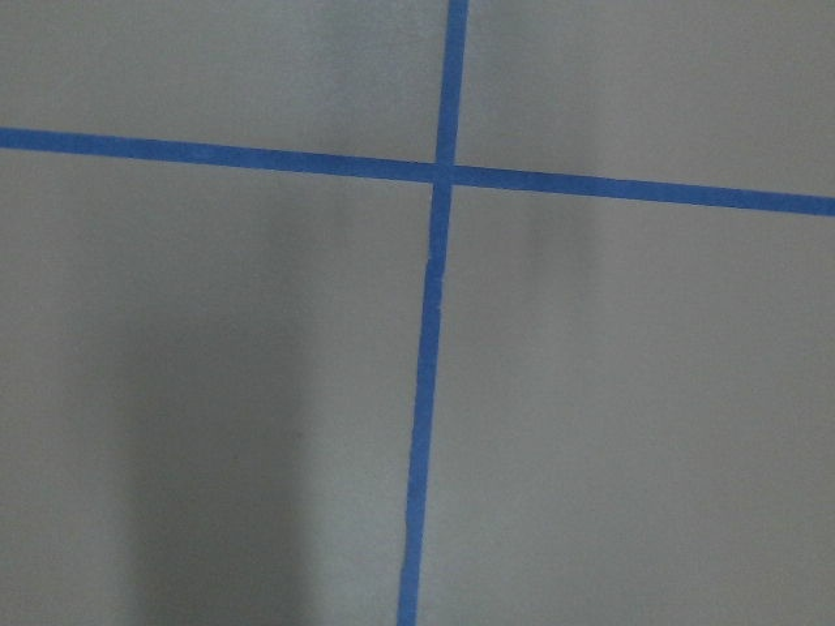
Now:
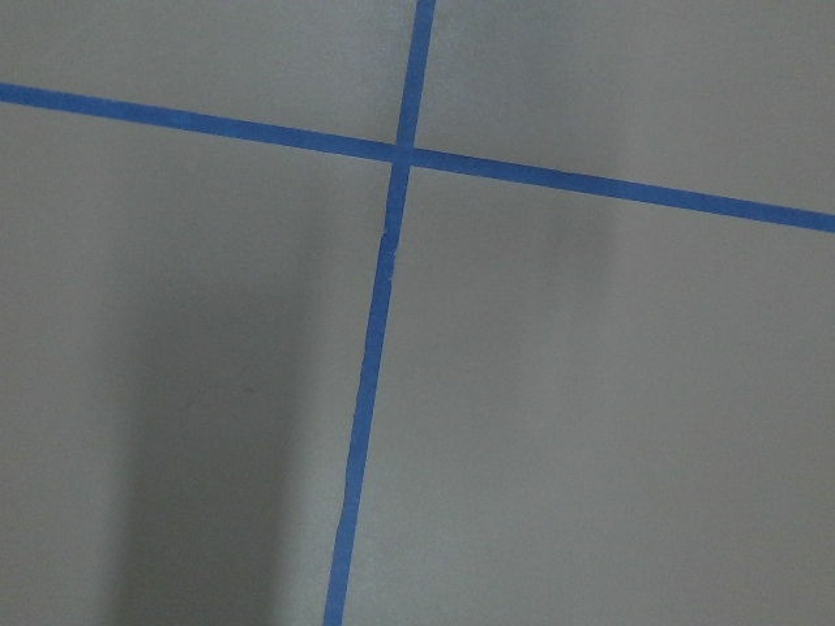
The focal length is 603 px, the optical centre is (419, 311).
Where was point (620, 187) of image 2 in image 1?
[673, 191]
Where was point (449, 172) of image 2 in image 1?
[493, 189]
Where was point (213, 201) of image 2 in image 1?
[245, 239]
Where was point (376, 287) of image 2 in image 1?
[425, 317]
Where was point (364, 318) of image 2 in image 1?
[415, 351]
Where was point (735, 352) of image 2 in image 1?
[801, 355]
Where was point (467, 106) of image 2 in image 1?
[507, 116]
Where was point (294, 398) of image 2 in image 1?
[348, 441]
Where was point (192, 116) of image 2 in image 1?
[214, 149]
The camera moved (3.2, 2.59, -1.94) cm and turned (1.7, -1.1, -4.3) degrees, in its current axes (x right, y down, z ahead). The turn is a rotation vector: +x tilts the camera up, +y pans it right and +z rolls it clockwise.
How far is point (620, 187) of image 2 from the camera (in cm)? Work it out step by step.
Match in image 1: (673, 191)
Lens distortion: small
Without the rotation = (673, 191) rotated by (-1.7, 1.1, 4.3) degrees = (693, 228)
Disparity in x = 693 - 620 = 73 px
Pixels from centre = 693 - 419 = 274 px
Depth = (focal length × move right - pixels from centre × move ahead) / disparity = (603 × 3.2 - 274 × (-1.94)) / 73 = (1929.6 - (-531.56)) / 73 = 2461.16 / 73 = 33.7 cm
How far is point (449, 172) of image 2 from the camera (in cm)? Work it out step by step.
Match in image 1: (493, 189)
Lens distortion: small
Without the rotation = (493, 189) rotated by (-1.7, 1.1, 4.3) degrees = (513, 213)
Disparity in x = 513 - 449 = 64 px
Pixels from centre = 513 - 419 = 94 px
Depth = (focal length × move right - pixels from centre × move ahead) / disparity = (603 × 3.2 - 94 × (-1.94)) / 64 = (1929.6 - (-182.36)) / 64 = 2111.96 / 64 = 33.0 cm
